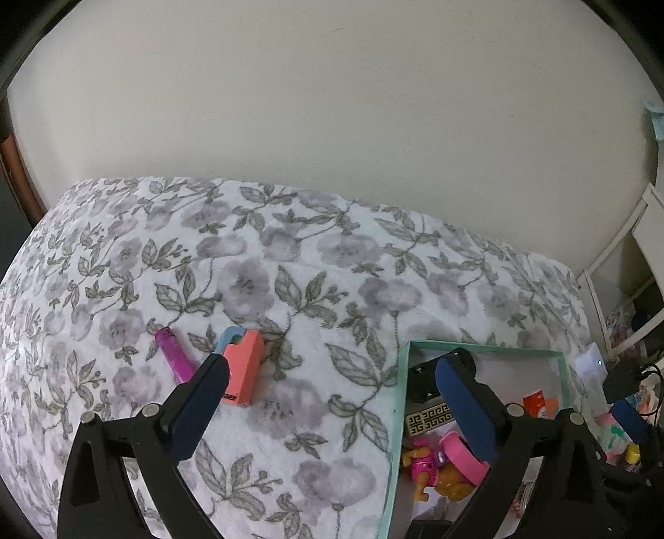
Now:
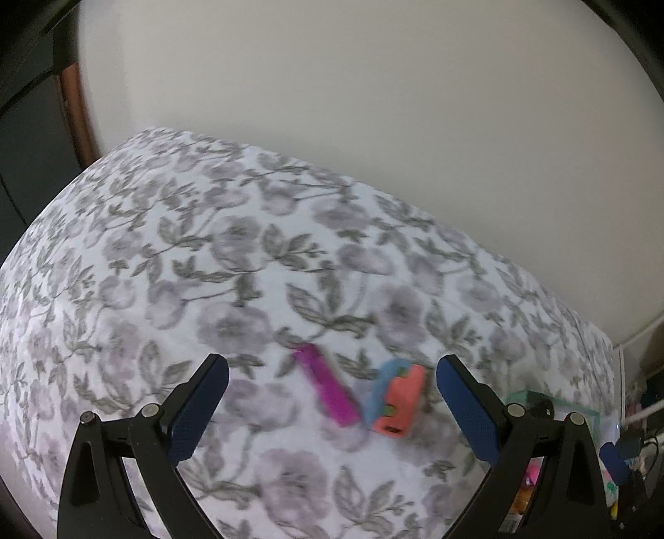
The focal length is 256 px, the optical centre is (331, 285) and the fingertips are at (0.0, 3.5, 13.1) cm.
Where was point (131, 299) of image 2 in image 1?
[62, 324]
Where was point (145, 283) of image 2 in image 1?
[70, 310]
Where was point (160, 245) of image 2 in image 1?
[78, 278]
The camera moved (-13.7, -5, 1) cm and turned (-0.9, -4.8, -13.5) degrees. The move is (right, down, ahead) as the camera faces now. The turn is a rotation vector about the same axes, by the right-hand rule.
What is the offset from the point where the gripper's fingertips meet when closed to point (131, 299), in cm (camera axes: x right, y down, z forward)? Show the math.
In image 1: (62, 324)
Lens distortion: too large to triangulate
Estimated depth ~ 21.7 cm
Right of the camera ~ -21.8 cm
Down from the camera ~ 1.6 cm
Offset = (right, down, depth) - fingertips = (-21.8, 1.6, 21.7) - (0.0, 3.5, 13.1) = (-21.8, -1.9, 8.6) cm
If I closed now, would that point be between the fingertips? no
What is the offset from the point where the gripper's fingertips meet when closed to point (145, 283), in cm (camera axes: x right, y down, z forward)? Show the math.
In image 1: (70, 310)
Lens distortion: too large to triangulate
Estimated depth ~ 23.1 cm
Right of the camera ~ -20.8 cm
Down from the camera ~ -0.2 cm
Offset = (right, down, depth) - fingertips = (-20.8, -0.2, 23.1) - (0.0, 3.5, 13.1) = (-20.8, -3.7, 10.0) cm
If I closed now, would that point be between the fingertips? no
